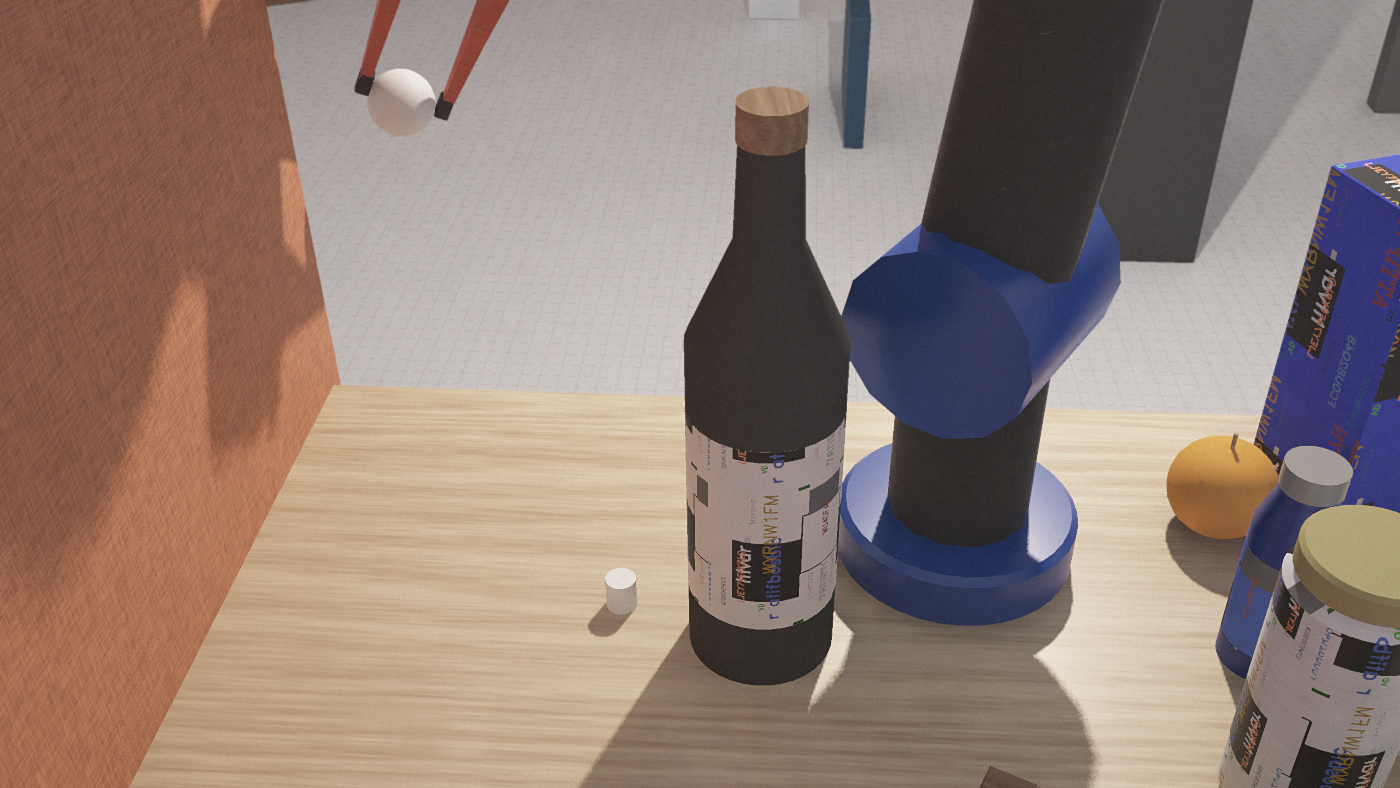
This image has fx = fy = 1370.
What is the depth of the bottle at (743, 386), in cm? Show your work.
Physical span ≈ 7.3 cm
Endpoints: (684, 386), (847, 386)
Span in the image = 847 − 684 = 163 px
Distance = focal length × physical span / span in the image = 1370 × 7.3 / 163 = 61.4 cm
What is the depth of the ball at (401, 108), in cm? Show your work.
Physical span ≈ 4.1 cm
Endpoints: (401, 69), (401, 136)
Span in the image = 136 − 69 = 67 px
Distance = focal length × physical span / span in the image = 1370 × 4.1 / 67 = 83.8 cm
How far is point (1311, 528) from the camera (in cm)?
56.0
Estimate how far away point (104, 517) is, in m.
0.617
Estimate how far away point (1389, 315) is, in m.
0.697
